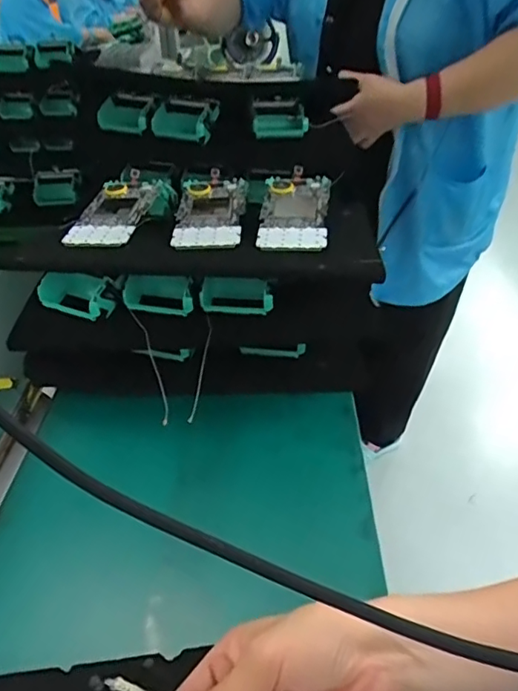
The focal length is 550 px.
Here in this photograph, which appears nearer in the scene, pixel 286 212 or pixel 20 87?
pixel 286 212

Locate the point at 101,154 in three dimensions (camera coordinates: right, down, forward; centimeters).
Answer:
(-32.7, -39.7, 114.5)

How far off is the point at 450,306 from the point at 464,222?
0.214 m

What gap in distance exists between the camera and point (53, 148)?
1171 mm

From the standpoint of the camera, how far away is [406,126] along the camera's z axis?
2.886 feet

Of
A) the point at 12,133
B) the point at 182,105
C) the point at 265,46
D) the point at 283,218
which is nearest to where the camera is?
the point at 283,218

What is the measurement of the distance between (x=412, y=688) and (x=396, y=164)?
829 mm

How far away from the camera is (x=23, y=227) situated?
34.37 inches

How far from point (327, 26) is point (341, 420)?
0.679m

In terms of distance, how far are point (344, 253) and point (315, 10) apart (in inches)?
23.26

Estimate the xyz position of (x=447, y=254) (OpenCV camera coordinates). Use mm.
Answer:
(373, -179, 1092)

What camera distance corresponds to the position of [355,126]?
878mm

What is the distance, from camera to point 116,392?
545mm

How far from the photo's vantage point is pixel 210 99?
670mm

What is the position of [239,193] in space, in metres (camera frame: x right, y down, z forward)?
(-0.021, -0.163, 0.591)

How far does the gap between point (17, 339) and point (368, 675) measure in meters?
0.418

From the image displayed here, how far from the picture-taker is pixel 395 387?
4.497 feet

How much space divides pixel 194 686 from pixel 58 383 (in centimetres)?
34.5

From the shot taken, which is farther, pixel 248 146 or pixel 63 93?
pixel 63 93

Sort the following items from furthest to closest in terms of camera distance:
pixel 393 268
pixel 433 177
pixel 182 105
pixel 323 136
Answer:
pixel 393 268, pixel 433 177, pixel 323 136, pixel 182 105

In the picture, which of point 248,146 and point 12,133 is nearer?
point 248,146

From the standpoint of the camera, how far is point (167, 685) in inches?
12.77

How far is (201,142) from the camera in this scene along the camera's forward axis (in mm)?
685
